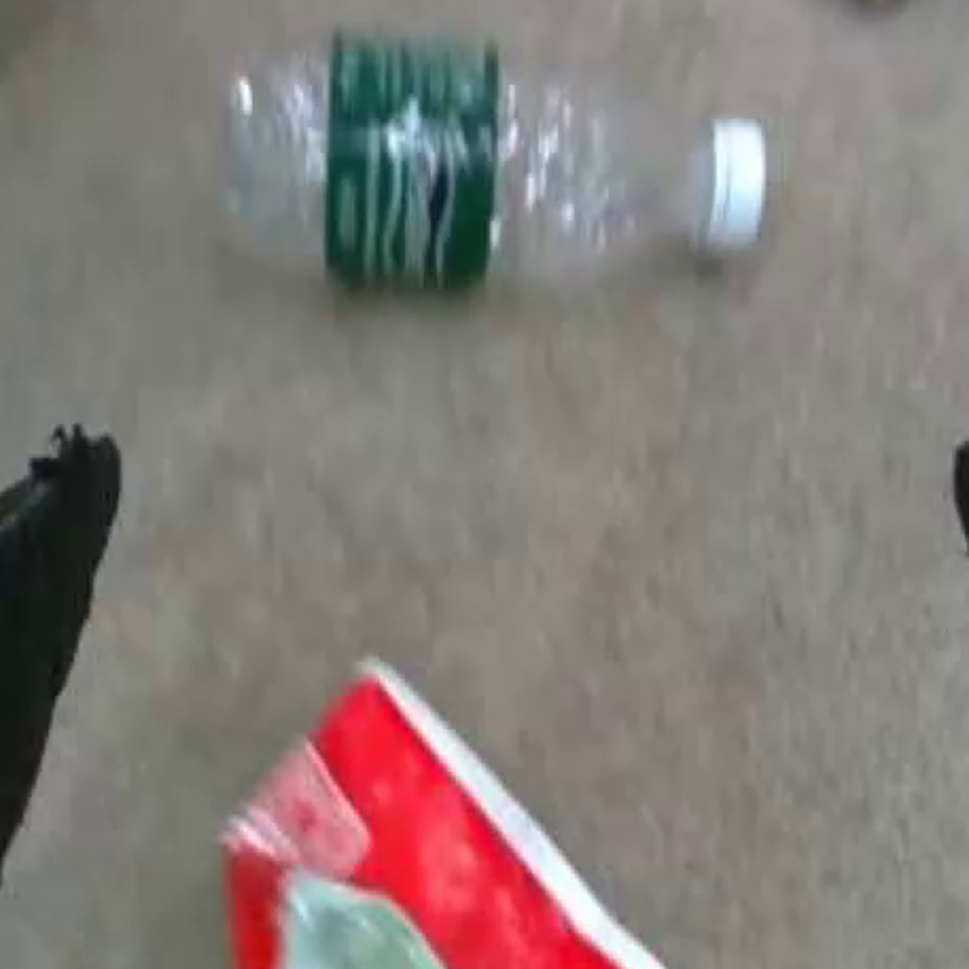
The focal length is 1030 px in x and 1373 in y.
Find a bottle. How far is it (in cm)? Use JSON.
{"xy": [395, 164], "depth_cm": 32.5}
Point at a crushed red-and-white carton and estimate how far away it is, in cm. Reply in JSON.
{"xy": [389, 864], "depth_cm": 24.9}
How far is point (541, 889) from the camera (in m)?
0.25
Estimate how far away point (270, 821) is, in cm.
24.9
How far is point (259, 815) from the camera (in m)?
0.25
